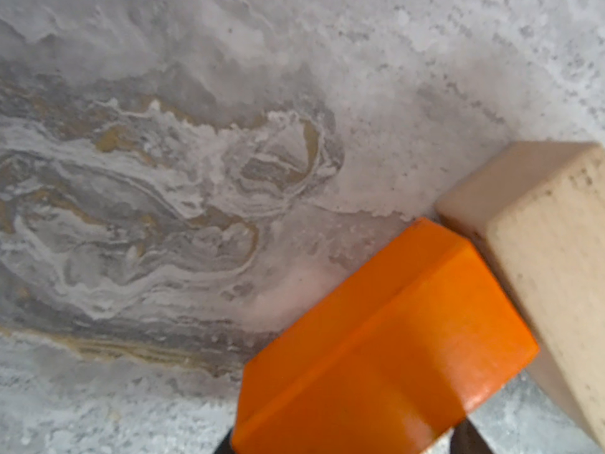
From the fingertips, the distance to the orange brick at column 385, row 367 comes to 30 mm.
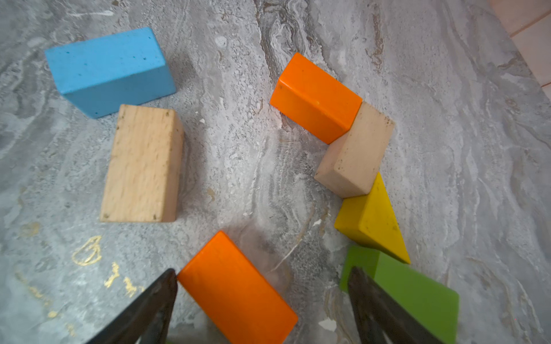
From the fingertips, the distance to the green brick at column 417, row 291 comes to 96 mm.
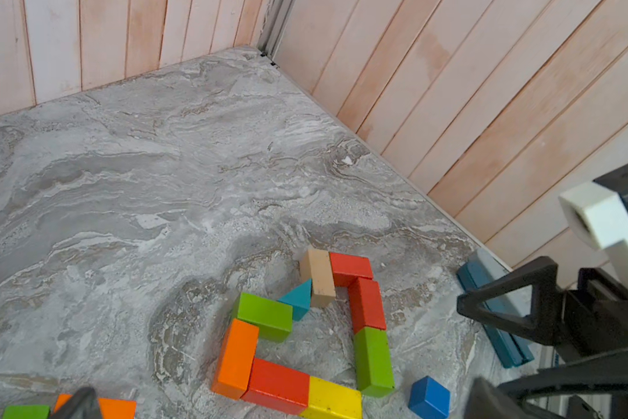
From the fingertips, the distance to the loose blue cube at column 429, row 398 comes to 402 mm.
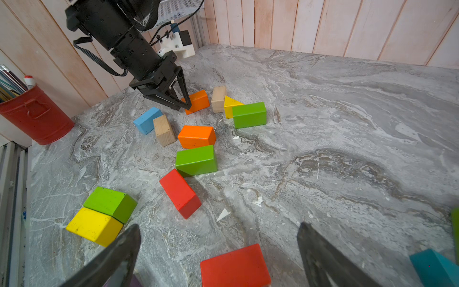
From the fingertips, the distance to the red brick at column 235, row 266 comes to 77 mm.
